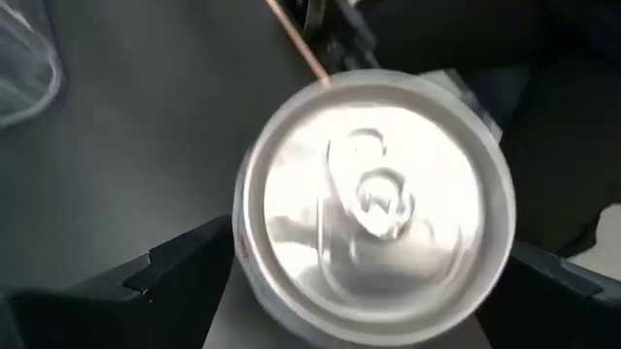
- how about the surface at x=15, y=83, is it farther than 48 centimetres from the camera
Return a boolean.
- false
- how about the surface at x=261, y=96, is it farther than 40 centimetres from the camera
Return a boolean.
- false
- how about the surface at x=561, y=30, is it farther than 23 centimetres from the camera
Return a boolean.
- true
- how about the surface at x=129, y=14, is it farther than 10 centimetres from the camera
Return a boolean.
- true
